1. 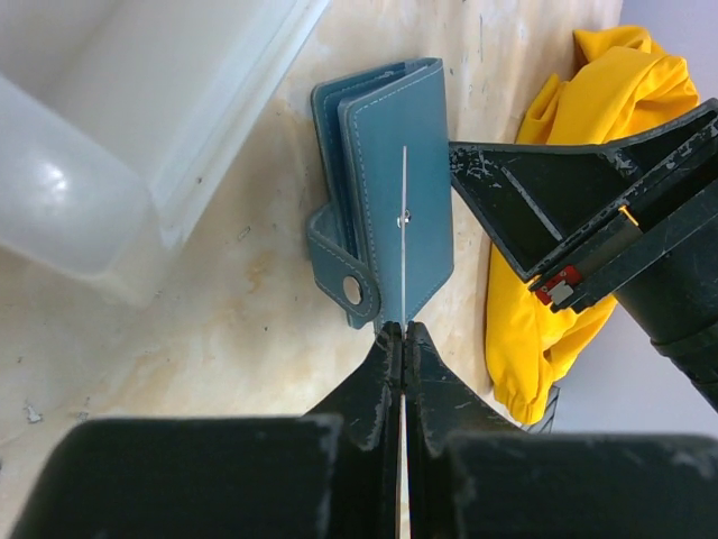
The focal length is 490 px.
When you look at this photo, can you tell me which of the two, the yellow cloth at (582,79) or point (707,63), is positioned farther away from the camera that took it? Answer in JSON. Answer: {"result": "point (707,63)"}
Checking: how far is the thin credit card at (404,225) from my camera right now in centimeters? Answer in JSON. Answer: {"result_cm": 19.7}
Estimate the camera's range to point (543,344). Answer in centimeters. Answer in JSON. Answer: {"result_cm": 38.3}
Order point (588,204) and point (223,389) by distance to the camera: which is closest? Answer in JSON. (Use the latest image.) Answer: {"result": "point (223,389)"}
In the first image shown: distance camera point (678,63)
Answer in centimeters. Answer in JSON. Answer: {"result_cm": 30.1}
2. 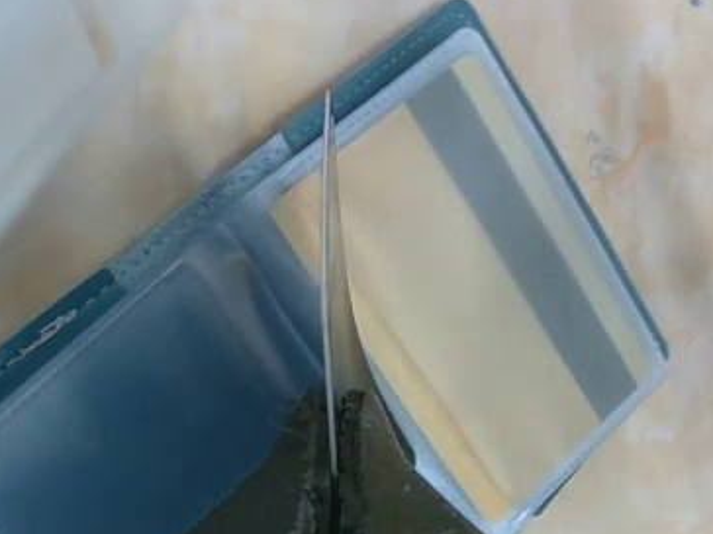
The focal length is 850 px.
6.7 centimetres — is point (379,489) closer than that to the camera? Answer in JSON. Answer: {"result": false}
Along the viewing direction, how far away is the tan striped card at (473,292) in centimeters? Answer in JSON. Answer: {"result_cm": 17.6}
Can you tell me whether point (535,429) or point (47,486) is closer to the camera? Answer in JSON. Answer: {"result": "point (47,486)"}
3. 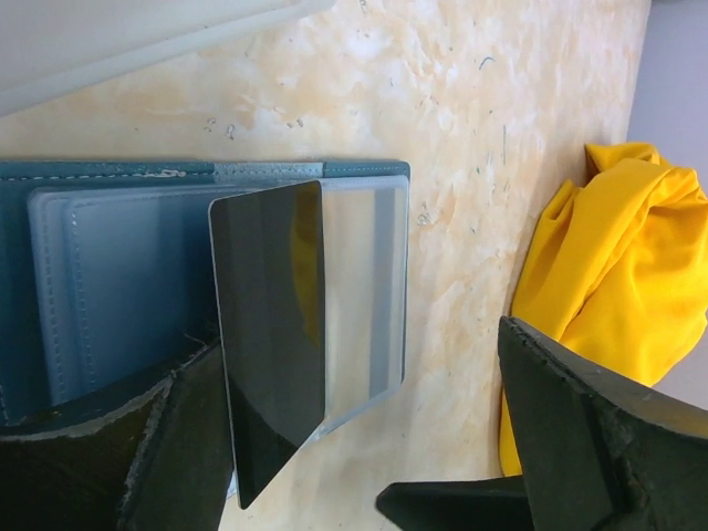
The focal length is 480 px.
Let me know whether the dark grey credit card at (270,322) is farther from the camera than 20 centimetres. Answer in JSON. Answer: {"result": false}
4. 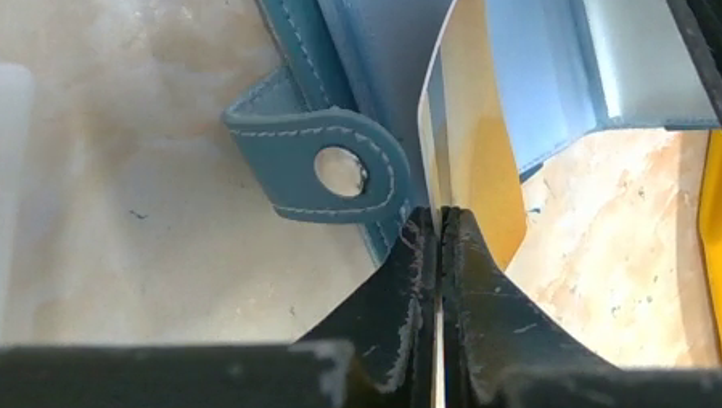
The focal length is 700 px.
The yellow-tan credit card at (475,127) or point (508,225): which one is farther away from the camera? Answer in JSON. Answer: {"result": "point (508,225)"}
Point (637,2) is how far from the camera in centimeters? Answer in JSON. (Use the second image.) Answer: {"result_cm": 22.6}
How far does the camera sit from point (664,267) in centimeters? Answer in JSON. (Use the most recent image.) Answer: {"result_cm": 24.6}
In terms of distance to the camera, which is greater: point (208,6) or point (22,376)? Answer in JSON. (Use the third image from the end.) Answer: {"result": "point (208,6)"}
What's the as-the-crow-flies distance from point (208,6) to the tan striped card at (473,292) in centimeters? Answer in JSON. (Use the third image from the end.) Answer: {"result_cm": 7.7}
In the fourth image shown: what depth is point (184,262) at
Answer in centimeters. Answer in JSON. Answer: {"result_cm": 14.3}
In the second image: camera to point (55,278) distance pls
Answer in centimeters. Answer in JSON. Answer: {"result_cm": 14.3}
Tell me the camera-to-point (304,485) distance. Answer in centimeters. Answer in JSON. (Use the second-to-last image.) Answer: {"result_cm": 19.1}
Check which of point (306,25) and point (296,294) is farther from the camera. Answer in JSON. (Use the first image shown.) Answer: {"result": "point (296,294)"}
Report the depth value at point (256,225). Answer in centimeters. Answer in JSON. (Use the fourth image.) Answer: {"result_cm": 15.0}
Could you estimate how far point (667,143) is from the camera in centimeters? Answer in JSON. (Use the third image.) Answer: {"result_cm": 61.0}
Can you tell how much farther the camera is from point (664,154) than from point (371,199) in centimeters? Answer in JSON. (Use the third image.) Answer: {"result_cm": 42.4}
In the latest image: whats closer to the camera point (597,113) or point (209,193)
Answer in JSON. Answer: {"result": "point (209,193)"}
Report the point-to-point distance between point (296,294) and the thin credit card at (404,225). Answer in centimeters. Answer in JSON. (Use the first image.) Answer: {"result_cm": 5.1}
